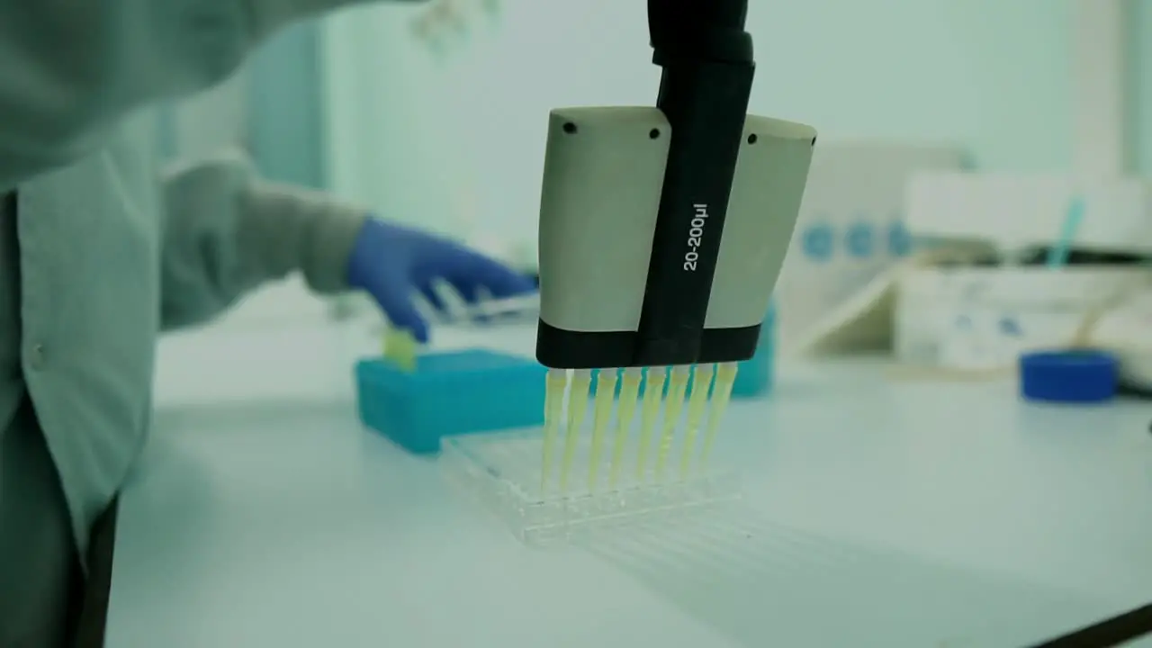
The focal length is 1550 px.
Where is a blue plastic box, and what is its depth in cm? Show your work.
Position in the image: (451, 396)
Opposite edges: (358, 402), (543, 389)
Apparent size = √((543 − 358)² + (402 − 389)²) = 185 px
True size ≈ 10.4 cm
Depth = focal length × true size / apparent size = 1550 × 10.4 / 185 = 87.1 cm
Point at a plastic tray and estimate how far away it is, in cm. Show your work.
Position in the image: (583, 501)
Opposite edges: (445, 474), (737, 497)
Apparent size = √((737 − 445)² + (497 − 474)²) = 293 px
True size ≈ 14.2 cm
Depth = focal length × true size / apparent size = 1550 × 14.2 / 293 = 75.1 cm
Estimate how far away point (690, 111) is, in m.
0.634
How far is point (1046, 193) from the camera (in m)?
1.025
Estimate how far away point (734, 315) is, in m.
0.677
